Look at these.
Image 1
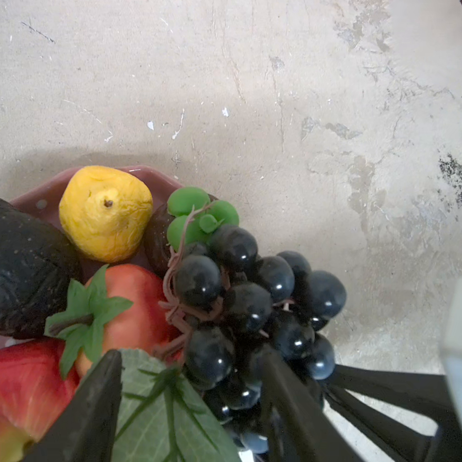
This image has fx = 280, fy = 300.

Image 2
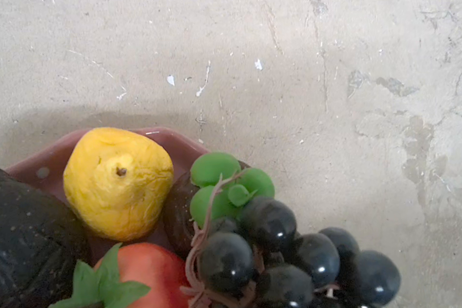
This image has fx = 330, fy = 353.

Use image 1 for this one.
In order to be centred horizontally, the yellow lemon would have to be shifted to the right.
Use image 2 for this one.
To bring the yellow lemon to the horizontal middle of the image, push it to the right.
